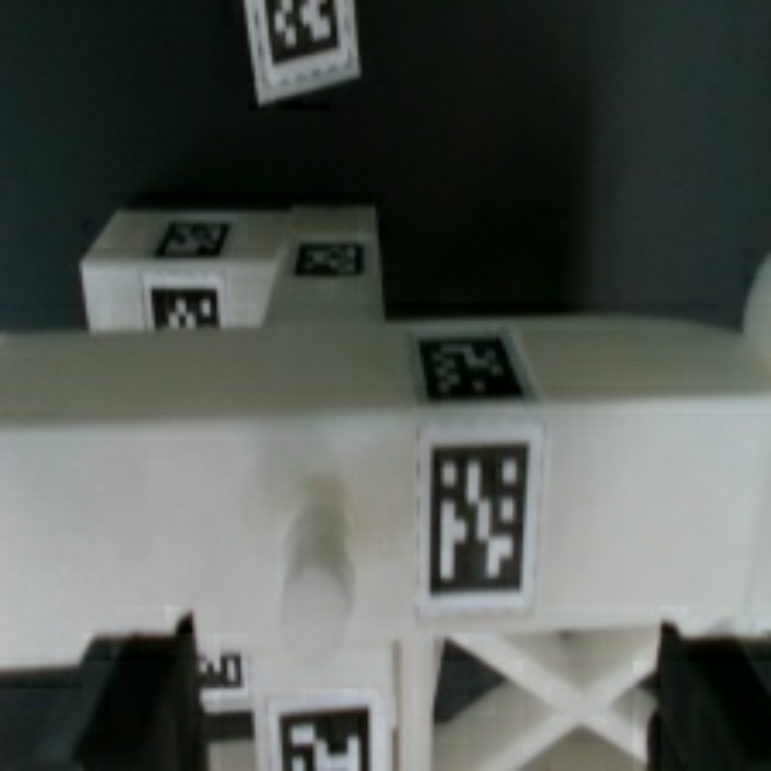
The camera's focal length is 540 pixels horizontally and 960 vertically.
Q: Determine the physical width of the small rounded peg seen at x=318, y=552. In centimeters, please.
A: about 1.1 cm
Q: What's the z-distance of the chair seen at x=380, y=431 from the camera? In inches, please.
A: about 4.1 in
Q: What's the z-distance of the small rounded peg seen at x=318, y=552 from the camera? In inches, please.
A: about 3.7 in
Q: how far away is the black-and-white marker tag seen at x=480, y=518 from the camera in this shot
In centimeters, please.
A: about 11.0 cm
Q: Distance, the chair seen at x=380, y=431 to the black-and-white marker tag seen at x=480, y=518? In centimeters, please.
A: about 2.3 cm
